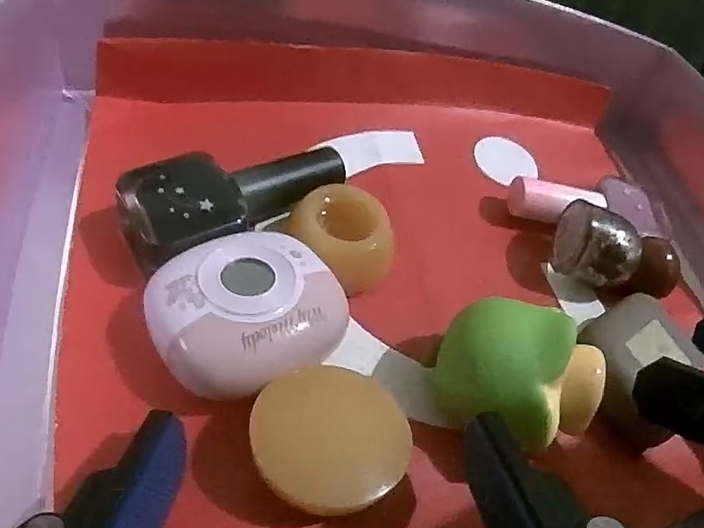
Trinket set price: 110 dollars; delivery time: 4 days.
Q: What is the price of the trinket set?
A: 110 dollars
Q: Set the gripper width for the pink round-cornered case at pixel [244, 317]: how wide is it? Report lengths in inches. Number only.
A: 1.9
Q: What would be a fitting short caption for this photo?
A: Small trinkets in a red-lined tray
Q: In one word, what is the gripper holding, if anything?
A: Nothing
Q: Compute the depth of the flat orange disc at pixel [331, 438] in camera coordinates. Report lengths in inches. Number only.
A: 4.6
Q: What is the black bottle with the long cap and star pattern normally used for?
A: It is normally used for painting nails.
